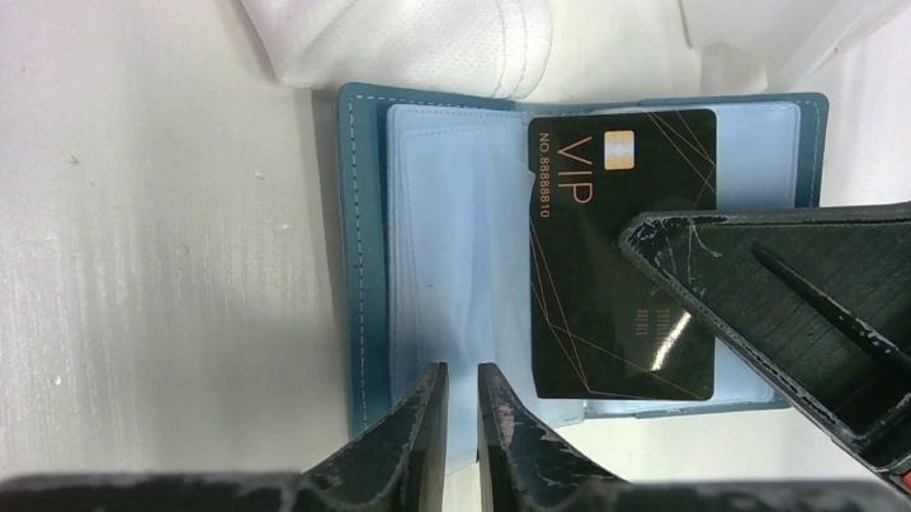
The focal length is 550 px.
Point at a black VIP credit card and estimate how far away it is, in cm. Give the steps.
Position in the image: (621, 165)
Opposite edges: (621, 114), (621, 398)
Span in the image = 398 - 114 = 284 px
True span ≈ 8.4 cm
Distance from the camera = focal length · true span / span in the image = 550 · 8.4 / 284 = 16.3 cm
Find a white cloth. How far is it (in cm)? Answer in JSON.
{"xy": [444, 45], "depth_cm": 13.9}
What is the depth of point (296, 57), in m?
0.118
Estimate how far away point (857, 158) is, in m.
0.299
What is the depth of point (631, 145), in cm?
15.7
